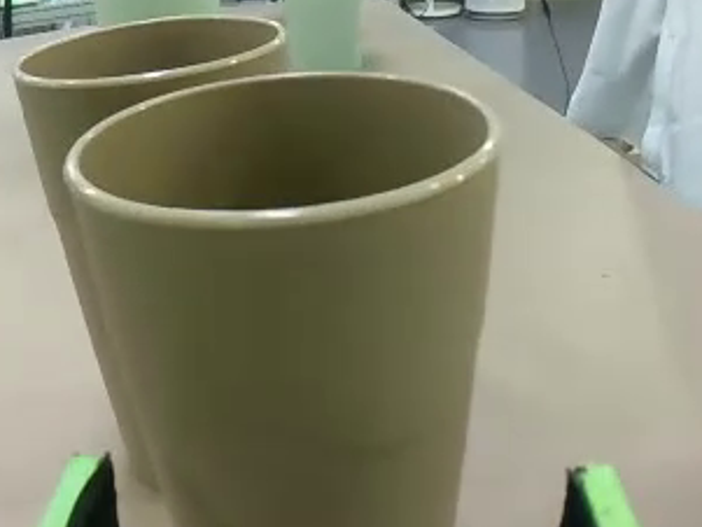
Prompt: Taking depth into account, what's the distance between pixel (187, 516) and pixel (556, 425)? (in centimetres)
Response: Looks like 19.0 cm.

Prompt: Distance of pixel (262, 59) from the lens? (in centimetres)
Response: About 23.7 cm from the camera.

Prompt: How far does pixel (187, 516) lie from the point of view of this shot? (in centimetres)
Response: I'd say 18.1 cm.

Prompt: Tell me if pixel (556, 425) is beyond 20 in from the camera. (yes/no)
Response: no

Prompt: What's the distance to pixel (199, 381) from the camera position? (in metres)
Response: That's 0.151 m.

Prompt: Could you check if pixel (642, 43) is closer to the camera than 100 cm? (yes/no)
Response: yes

